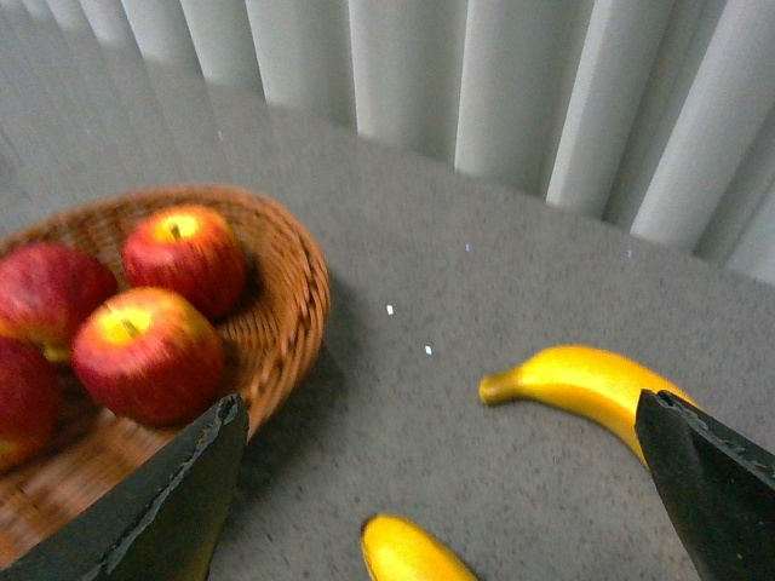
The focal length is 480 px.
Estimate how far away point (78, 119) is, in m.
0.643
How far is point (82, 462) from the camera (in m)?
0.271
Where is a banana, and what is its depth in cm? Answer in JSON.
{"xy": [596, 384], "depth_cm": 26.6}
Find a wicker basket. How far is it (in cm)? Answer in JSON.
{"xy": [101, 436], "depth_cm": 28.2}
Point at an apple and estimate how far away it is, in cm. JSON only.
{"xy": [184, 248], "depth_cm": 29.6}
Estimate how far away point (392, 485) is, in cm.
26.3
